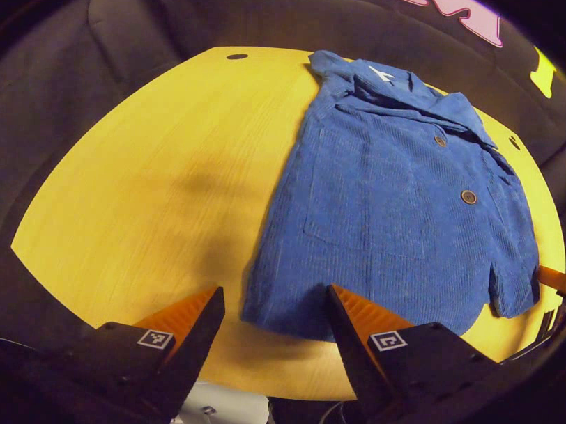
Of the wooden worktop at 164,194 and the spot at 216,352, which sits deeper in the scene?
wooden worktop at 164,194
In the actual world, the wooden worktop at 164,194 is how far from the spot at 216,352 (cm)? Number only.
16.6
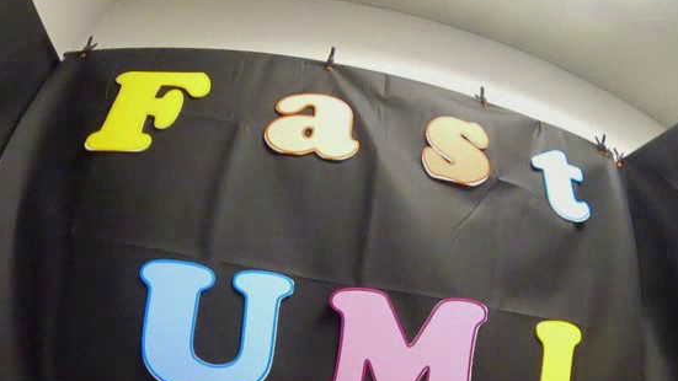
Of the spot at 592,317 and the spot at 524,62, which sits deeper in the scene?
spot at 524,62
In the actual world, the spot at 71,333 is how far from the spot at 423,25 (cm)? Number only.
176.9
